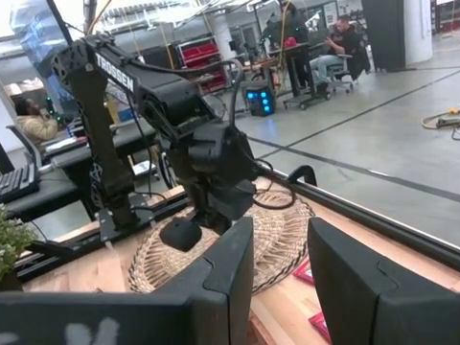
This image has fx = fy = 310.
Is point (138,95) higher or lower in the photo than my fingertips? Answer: Point (138,95) is higher in the photo.
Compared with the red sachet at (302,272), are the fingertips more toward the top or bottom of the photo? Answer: The fingertips are closer to the top edge than the red sachet at (302,272).
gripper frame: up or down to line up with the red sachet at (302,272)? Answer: It's down in the gripper's frame.
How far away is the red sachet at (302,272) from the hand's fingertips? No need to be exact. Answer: 39 cm from the fingertips.
